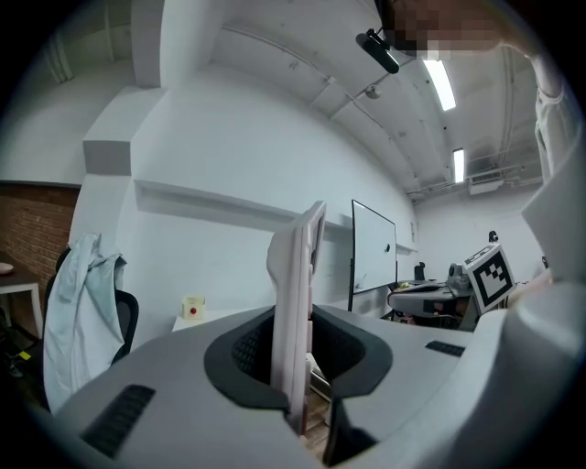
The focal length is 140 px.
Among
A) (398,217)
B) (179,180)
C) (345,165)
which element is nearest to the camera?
(179,180)

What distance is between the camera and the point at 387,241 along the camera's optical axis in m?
1.623

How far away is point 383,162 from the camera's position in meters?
2.405

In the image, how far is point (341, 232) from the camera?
1574 mm

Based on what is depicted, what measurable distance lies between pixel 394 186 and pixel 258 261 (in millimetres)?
3285

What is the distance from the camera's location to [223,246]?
90.7cm

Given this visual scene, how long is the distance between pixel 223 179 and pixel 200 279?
0.677 m

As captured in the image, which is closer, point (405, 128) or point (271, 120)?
point (271, 120)

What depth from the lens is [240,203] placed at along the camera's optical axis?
94.9 centimetres

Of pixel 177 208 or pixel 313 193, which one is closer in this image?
pixel 177 208

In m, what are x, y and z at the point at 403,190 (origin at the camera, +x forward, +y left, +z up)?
(3.081, -2.984, 1.178)

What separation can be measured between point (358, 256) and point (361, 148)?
1.919 metres

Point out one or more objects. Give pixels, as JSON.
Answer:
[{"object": "calculator", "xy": [295, 276]}]

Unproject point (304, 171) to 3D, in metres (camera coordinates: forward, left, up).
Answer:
(1.200, -0.102, 0.575)

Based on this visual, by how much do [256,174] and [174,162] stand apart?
56.1 cm

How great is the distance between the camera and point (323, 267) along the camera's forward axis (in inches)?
53.72

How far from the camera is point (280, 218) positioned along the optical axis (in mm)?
1179

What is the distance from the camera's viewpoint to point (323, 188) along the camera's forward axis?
1303 millimetres
